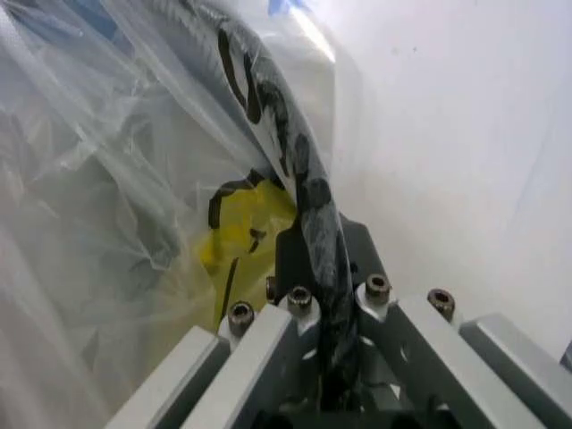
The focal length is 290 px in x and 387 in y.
**Estimate the distance from the camera to the point at (496, 241). A rough figure will do. Don't use digits.**
Thirty-four centimetres

**How much distance lies between the point at (385, 138) and the point at (513, 247), point to point? A rough figure will do. Don't use digits.**
Nineteen centimetres

**Checking: how far is the point at (468, 206) from my camera right now? A rough figure will do. Don't use digits.**
Thirty-three centimetres

**Is the separation between the point at (524, 315) and the camera under 19 centimetres? Reply YES or NO.**
NO

**depth of the point at (516, 166)
A rough figure will do. Don't use digits.**
Thirty-one centimetres

